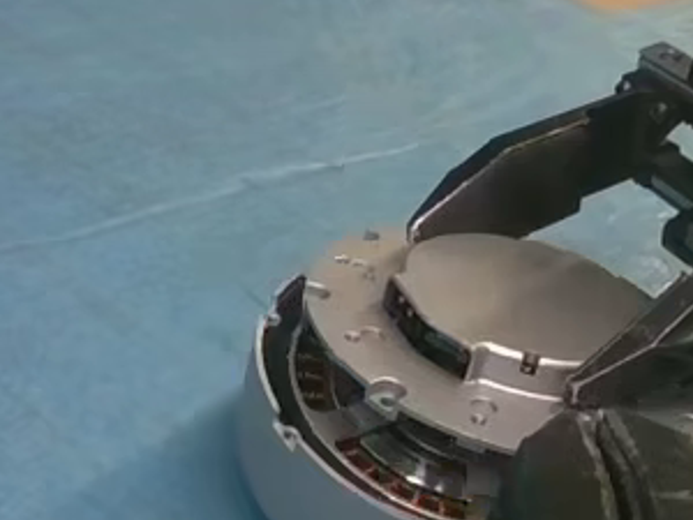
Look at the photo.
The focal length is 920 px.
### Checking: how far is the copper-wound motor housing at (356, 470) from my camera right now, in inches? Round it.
7 inches.

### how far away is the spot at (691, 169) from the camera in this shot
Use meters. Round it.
0.23 meters.

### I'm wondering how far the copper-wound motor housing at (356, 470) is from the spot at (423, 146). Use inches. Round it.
8 inches.

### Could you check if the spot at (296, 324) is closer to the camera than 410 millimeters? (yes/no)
Yes.

